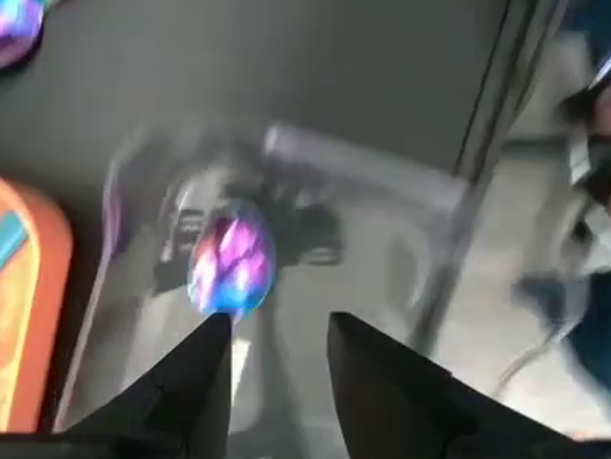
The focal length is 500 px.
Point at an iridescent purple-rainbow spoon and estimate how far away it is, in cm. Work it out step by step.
Location: (228, 265)
Opposite edges: (191, 254), (274, 261)
Size in pixels = √((274 - 191)² + (261 - 254)²) = 83 px
Real size ≈ 4.6 cm
Depth = focal length · real size / size in pixels = 500 · 4.6 / 83 = 27.7 cm
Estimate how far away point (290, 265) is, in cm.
27.9
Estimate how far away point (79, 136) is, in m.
0.274
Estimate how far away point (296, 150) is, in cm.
27.2
